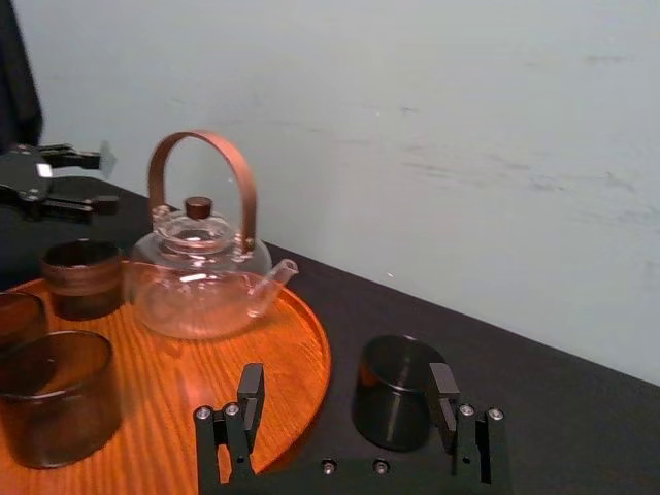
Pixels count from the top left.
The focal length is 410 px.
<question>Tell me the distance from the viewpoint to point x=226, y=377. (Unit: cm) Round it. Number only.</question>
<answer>35</answer>
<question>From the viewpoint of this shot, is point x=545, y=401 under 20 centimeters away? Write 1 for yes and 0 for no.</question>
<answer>0</answer>
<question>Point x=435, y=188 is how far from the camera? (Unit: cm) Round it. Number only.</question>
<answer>49</answer>
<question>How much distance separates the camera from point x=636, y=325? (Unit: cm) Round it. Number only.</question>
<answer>42</answer>
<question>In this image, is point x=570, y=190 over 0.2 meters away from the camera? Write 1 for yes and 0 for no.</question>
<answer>1</answer>
